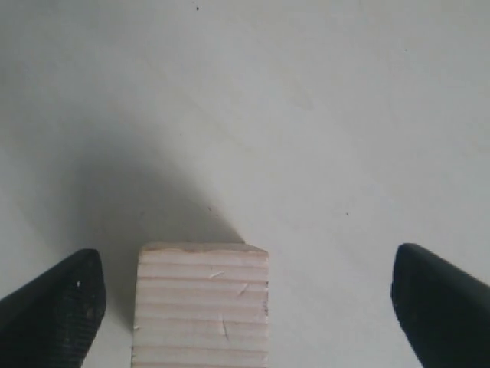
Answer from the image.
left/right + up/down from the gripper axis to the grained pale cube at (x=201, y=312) Left by 1.7 cm and down by 2.6 cm.
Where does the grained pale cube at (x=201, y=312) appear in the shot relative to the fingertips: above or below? Below.
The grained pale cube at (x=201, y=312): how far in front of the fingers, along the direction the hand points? 1.4 cm.
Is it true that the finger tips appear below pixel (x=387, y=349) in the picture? No.
